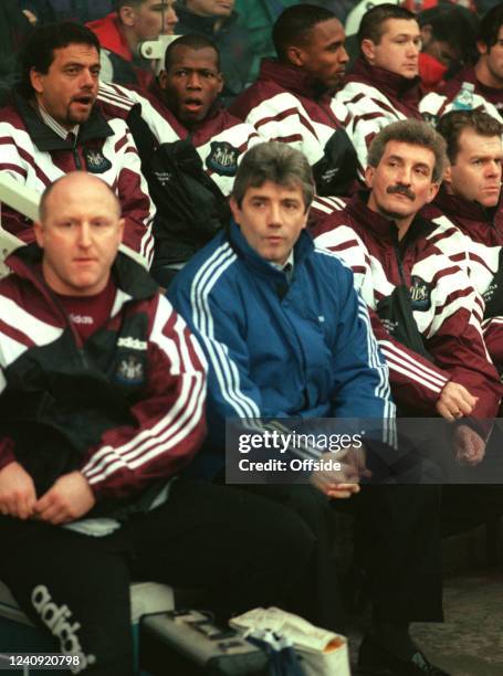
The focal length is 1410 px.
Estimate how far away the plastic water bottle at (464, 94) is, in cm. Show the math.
Edges: (464, 82), (464, 110)
True span ≈ 12.8 cm
Span in pixels = 110 − 82 = 28 px
Depth = focal length × true span ÷ span in pixels = 1410 × 12.8 ÷ 28 = 644.6 cm
